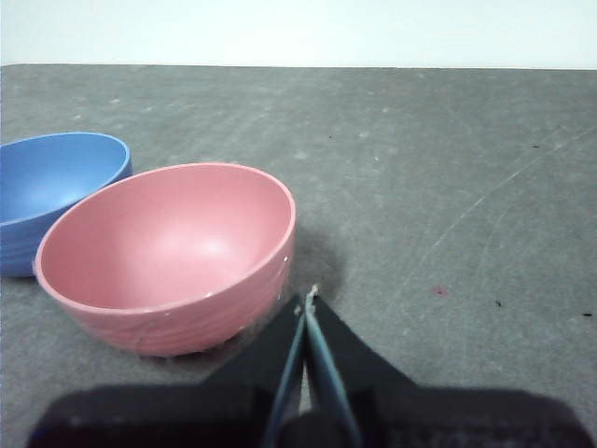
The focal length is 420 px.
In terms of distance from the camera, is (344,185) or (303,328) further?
(344,185)

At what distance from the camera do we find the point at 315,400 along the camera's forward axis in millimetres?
110

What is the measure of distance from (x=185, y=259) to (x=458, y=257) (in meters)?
0.207

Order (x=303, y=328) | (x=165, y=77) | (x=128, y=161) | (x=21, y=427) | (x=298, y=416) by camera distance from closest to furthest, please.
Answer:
(x=298, y=416) < (x=303, y=328) < (x=21, y=427) < (x=128, y=161) < (x=165, y=77)

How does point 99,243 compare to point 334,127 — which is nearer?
point 99,243

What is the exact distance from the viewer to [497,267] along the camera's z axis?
30.9 cm

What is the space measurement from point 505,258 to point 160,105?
1.740 ft

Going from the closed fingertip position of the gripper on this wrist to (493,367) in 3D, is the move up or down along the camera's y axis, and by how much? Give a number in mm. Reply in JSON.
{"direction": "down", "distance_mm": 57}

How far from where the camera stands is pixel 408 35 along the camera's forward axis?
2.274ft

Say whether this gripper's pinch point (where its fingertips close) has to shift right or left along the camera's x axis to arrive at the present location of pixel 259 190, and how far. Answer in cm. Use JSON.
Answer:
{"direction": "left", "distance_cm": 3.3}

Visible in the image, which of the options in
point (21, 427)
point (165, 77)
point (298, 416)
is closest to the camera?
point (298, 416)

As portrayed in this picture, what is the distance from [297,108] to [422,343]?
41.7 centimetres

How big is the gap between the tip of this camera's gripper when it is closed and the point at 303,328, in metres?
0.022

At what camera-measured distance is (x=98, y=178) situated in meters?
0.385

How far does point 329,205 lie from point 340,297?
0.116 m

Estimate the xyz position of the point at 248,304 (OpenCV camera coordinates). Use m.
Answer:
(-0.030, 0.043, 0.220)

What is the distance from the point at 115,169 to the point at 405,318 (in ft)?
0.899

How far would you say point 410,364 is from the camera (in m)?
0.249

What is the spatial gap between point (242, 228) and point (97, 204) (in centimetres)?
10.0

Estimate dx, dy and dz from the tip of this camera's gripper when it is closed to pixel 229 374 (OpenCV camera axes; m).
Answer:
(-0.015, 0.004, -0.051)

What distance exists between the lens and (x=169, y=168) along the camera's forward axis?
0.313 m

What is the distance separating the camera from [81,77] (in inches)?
31.00

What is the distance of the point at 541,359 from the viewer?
0.245 meters

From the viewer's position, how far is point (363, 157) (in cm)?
46.3

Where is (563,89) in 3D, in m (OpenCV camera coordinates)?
(0.359, -0.186, 0.588)

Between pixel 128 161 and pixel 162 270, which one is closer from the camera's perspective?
pixel 162 270

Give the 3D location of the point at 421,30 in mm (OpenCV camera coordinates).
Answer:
(186, -311, 683)
